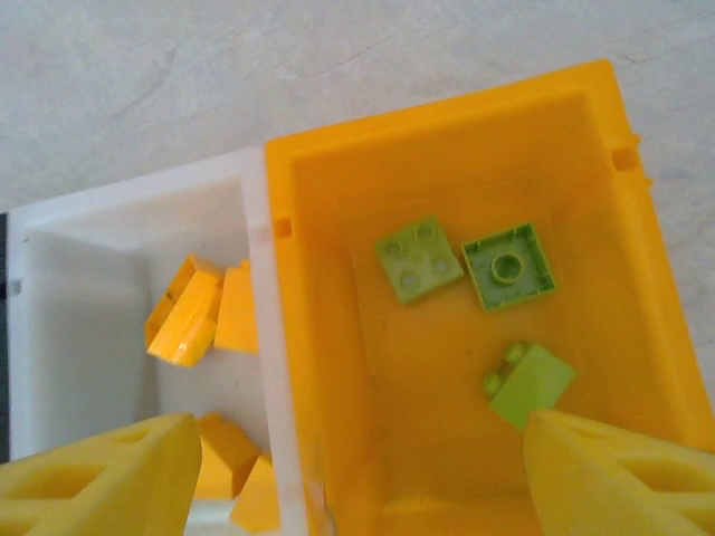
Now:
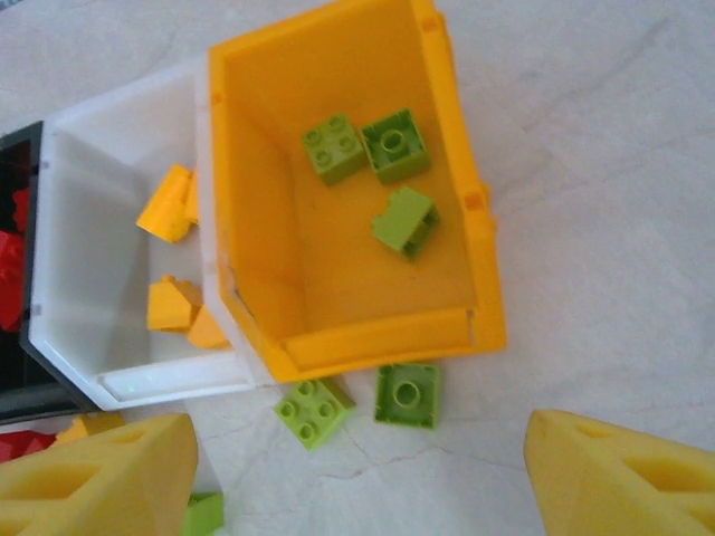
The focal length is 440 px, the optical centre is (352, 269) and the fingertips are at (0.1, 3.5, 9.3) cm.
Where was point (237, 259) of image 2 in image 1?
[333, 489]
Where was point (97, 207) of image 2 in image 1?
[90, 326]
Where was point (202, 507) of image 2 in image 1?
out of view
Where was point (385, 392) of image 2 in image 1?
out of view
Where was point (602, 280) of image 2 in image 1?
out of view
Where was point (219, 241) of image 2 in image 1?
[306, 463]
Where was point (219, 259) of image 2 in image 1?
[307, 489]
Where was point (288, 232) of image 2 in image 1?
[360, 374]
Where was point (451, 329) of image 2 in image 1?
out of view
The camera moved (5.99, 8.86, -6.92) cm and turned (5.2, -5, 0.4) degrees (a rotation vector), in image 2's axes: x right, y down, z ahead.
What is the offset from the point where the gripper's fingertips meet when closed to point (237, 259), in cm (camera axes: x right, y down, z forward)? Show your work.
In image 1: (333, 489)
Lens distortion: small
With the camera's turn undone = (333, 489) rotated by (-5.2, 5, -0.4) degrees = (373, 542)
Disparity in y = 542 - 259 = 283 px
Pixels from centre = 542 - 269 = 273 px
Depth = (focal length * move down - pixels from centre * move ahead) / disparity = (440 * 8.86 - 273 * (-6.92)) / 283 = (3898.4 - (-1889.16)) / 283 = 5787.56 / 283 = 20.5 cm
Right of the camera = (x - centre x) * depth / focal length = (237 - 352) * 20.5 / 440 = -5.4 cm
Down from the camera = (y - centre y) * depth / focal length = (259 - 269) * 20.5 / 440 = -0.5 cm
Offset = (right, down, depth) - fingertips = (-5.4, -0.5, 20.5) - (0.1, 3.5, 9.3) = (-5.5, -4.0, 11.2) cm
Between the fingers? no
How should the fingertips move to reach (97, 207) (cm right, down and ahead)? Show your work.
In image 1: (90, 326)
Lens distortion: small
With the camera's turn undone = (90, 326) rotated by (-5.2, 5, -0.4) degrees = (136, 365)
Disparity in y = 365 - 207 = 158 px
Pixels from centre = 365 - 269 = 96 px
Depth = (focal length * move down - pixels from centre * move ahead) / disparity = (440 * 8.86 - 96 * (-6.92)) / 158 = (3898.4 - (-664.32)) / 158 = 4562.72 / 158 = 28.9 cm
Right of the camera ≈ -16.9 cm
Down from the camera ≈ -4.1 cm
Offset = (right, down, depth) - fingertips = (-16.9, -4.1, 28.9) - (0.1, 3.5, 9.3) = (-17.0, -7.6, 19.6) cm
Between the fingers? no
